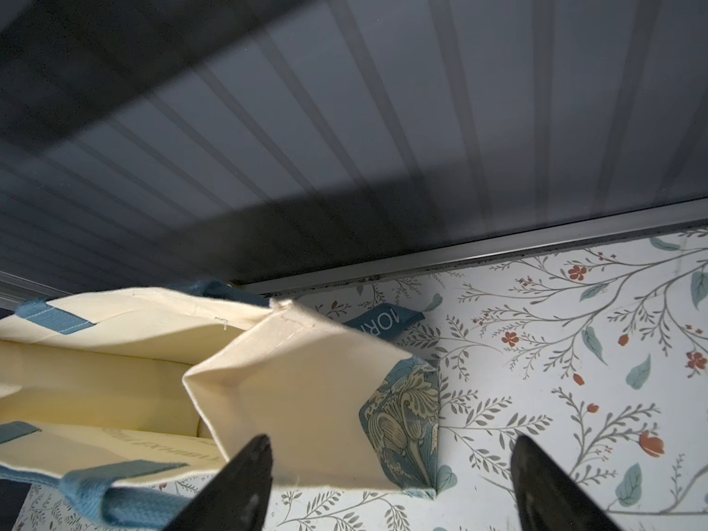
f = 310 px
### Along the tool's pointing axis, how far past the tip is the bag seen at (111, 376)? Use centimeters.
17.2 cm.

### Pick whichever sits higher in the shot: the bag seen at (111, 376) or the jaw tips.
The bag seen at (111, 376).

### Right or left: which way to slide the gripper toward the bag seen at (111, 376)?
Left.

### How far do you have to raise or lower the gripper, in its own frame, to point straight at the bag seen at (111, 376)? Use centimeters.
Down: 13.8 cm.

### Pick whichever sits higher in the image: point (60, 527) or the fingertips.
The fingertips.

